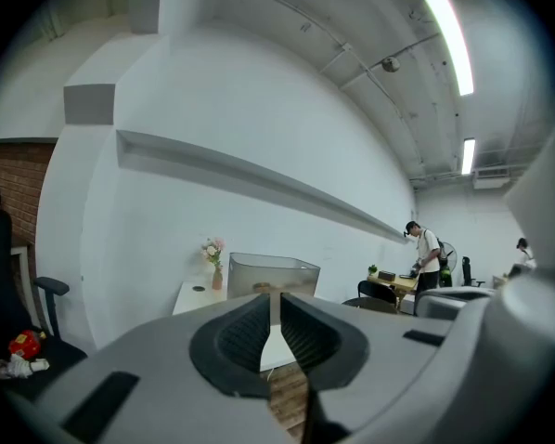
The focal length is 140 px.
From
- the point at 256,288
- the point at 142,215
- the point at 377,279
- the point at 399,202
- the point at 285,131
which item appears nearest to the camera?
the point at 256,288

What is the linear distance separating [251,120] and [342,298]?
1.84 m

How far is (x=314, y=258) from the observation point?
115.1cm

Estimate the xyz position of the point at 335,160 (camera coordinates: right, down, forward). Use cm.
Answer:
(50.7, -53.6, 111.3)

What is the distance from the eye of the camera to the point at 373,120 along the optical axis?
1679 mm

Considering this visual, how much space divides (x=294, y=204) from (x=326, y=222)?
15.24 inches

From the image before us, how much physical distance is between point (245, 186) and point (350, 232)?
1.21 meters

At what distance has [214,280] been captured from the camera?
0.67 meters

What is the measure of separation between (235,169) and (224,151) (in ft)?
0.62

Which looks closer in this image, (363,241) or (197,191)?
(197,191)

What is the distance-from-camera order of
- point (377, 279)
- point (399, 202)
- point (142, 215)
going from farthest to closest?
point (399, 202)
point (377, 279)
point (142, 215)

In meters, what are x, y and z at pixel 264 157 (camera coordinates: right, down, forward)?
(-0.071, -0.378, 0.769)

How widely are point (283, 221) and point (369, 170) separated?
132.5 centimetres

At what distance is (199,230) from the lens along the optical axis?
720mm

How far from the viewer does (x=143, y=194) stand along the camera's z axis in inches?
22.26

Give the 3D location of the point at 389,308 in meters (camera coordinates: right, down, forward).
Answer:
(0.920, 0.710, 0.864)

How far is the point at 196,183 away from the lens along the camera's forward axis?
71.8 centimetres

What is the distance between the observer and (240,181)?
33.76 inches

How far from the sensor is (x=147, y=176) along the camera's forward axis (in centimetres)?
57.3

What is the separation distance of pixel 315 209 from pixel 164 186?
1094 millimetres

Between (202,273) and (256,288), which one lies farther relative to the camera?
(202,273)

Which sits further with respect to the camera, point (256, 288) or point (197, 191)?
point (197, 191)

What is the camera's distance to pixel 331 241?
50.27 inches
